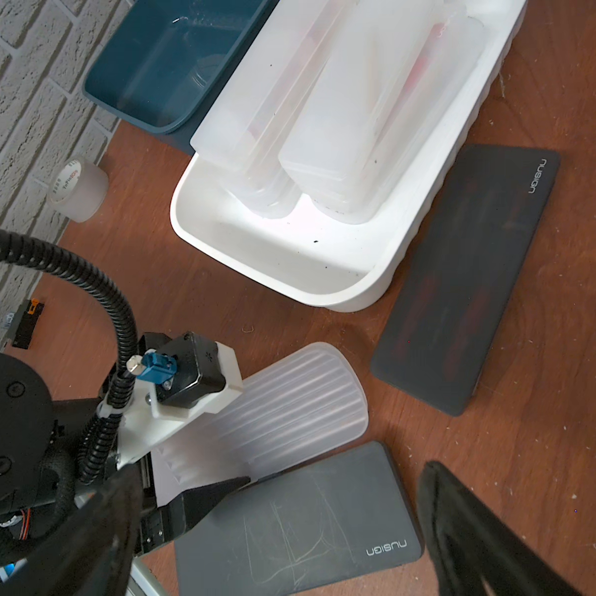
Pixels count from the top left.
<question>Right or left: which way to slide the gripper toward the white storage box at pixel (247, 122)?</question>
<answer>left</answer>
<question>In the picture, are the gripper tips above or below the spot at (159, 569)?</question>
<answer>Above.</answer>
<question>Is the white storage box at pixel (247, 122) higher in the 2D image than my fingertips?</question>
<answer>Yes.</answer>
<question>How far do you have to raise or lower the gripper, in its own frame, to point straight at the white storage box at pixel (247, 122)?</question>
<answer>Up 0.081 metres.</answer>
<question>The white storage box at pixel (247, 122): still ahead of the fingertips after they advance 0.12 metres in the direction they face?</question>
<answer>Yes.</answer>
